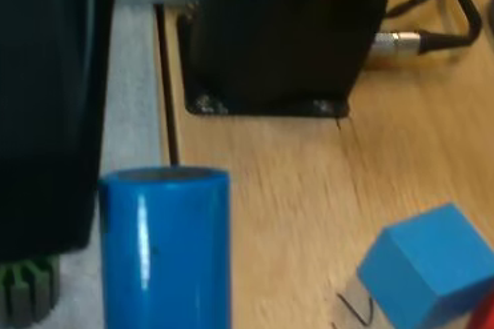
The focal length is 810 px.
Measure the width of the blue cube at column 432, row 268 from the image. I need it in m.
0.056 metres
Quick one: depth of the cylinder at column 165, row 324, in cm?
9.1 centimetres
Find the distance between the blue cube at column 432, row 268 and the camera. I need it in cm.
36.2 centimetres
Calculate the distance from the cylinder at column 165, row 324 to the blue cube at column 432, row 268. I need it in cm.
30.0 centimetres
